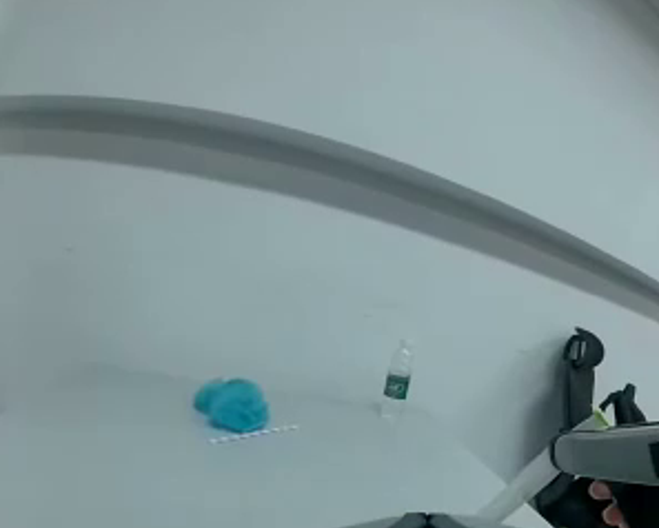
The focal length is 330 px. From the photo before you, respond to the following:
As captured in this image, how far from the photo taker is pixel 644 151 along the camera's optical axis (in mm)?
1123

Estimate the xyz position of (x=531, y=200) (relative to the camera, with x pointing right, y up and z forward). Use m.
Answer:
(0.657, 0.247, 1.021)

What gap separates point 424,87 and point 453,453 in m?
1.048

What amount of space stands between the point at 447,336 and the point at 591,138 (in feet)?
3.223

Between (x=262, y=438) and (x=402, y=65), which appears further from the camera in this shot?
(x=402, y=65)

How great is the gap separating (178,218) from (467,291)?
963mm

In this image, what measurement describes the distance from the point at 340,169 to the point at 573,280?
1025mm

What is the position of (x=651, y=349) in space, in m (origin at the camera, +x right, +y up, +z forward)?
(1.672, -0.349, 1.209)

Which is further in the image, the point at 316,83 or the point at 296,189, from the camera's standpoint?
the point at 296,189

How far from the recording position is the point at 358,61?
98.8 cm

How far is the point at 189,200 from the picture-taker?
1053 millimetres

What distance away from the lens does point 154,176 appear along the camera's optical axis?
1.049 meters

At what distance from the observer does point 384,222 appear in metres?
1.106

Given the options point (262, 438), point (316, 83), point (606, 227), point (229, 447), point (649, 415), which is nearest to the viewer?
point (229, 447)

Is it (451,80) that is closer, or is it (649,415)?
(451,80)

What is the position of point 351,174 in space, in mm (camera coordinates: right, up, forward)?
(64, 287, 1105)

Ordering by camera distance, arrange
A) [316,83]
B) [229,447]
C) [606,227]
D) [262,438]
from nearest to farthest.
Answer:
1. [229,447]
2. [262,438]
3. [316,83]
4. [606,227]

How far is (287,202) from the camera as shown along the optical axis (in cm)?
108.0

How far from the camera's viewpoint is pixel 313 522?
0.369 m

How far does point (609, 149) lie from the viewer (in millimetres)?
1090

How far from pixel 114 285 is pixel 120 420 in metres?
0.550

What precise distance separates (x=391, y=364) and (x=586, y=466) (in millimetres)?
734

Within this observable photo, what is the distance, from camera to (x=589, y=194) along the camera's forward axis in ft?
3.474
